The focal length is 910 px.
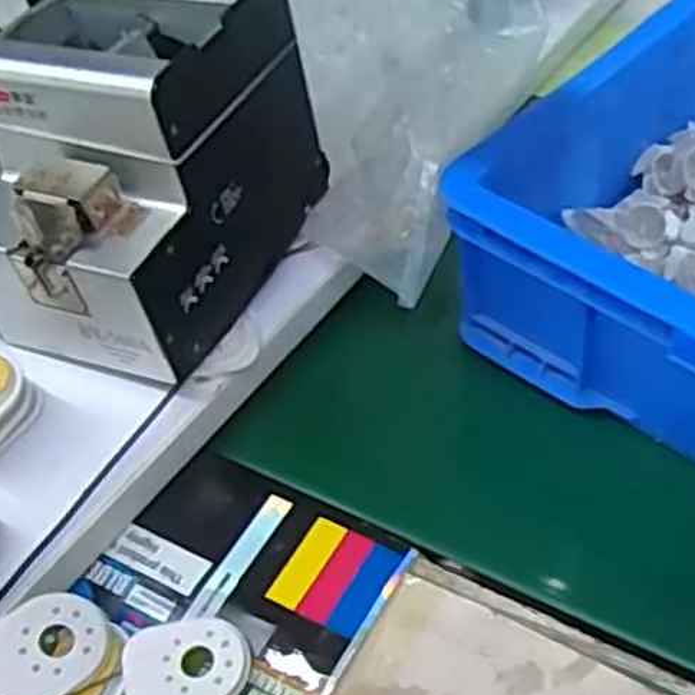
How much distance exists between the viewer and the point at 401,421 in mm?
606

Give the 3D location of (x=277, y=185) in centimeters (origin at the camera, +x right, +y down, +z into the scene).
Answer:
(-3.9, -9.2, 54.7)

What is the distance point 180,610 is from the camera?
0.45 metres

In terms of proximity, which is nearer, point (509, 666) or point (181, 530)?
point (509, 666)

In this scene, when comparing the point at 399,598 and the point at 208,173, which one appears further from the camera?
the point at 208,173

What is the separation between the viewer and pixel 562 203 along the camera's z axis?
1.824ft

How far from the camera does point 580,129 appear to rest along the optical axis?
54.4cm

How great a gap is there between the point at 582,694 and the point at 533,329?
21.4 centimetres

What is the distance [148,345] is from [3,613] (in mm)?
149

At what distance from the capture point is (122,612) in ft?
1.49

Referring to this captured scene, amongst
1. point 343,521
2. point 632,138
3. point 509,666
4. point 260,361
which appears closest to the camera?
point 509,666

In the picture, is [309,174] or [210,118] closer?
[210,118]

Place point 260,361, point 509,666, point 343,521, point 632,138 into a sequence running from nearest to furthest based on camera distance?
1. point 509,666
2. point 343,521
3. point 260,361
4. point 632,138

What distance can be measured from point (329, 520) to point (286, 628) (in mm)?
62

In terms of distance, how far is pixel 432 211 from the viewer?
48.9 centimetres

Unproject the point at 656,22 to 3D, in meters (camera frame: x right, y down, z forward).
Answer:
(0.190, -0.197, 0.569)

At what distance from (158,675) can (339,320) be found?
9.74 inches

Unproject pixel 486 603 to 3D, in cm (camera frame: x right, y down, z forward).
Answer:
(6.7, 12.5, 43.0)

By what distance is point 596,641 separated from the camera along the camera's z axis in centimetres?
41.9

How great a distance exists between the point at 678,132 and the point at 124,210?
37.2cm

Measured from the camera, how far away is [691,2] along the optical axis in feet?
1.92

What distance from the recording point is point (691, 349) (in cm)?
41.3

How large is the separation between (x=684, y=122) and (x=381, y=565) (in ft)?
1.24
